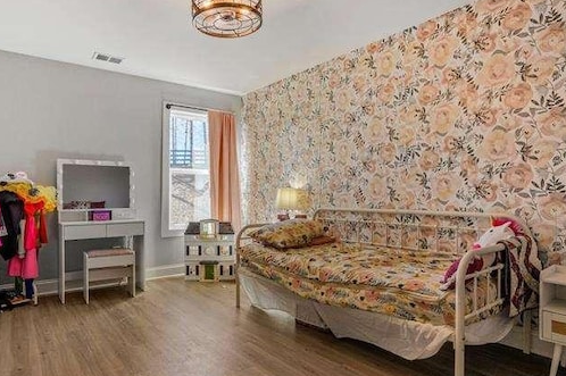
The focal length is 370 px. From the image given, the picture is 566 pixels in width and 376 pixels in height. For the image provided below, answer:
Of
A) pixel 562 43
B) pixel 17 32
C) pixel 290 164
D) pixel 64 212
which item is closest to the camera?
pixel 562 43

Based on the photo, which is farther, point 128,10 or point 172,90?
point 172,90

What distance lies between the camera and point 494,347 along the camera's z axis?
259 cm

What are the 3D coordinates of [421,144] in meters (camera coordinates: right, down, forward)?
(1.10, -0.35, 3.03)

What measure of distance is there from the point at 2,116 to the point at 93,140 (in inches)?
32.7

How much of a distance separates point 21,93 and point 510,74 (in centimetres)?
419

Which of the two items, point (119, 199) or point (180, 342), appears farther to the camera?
point (119, 199)

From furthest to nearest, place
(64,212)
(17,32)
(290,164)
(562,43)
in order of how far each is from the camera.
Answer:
1. (290,164)
2. (64,212)
3. (17,32)
4. (562,43)

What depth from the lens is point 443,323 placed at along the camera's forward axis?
1921mm

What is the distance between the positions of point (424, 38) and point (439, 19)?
156 mm

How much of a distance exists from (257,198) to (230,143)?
2.66 ft

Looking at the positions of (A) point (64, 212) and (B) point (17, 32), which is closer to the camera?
(B) point (17, 32)

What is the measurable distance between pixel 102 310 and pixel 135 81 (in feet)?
8.41

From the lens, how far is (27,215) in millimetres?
3119

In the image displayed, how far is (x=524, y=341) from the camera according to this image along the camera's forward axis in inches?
96.9

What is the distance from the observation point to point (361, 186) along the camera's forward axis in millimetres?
3464

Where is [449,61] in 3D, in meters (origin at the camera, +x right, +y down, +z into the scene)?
(1.25, -0.95, 2.87)

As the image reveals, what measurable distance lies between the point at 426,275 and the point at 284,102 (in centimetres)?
275

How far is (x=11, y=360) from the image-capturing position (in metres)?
2.11

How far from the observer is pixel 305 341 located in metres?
2.57

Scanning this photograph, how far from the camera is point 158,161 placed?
4340 mm

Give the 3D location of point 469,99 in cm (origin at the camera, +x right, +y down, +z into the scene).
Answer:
(134, -64, 275)

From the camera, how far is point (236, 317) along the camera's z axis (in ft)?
9.85
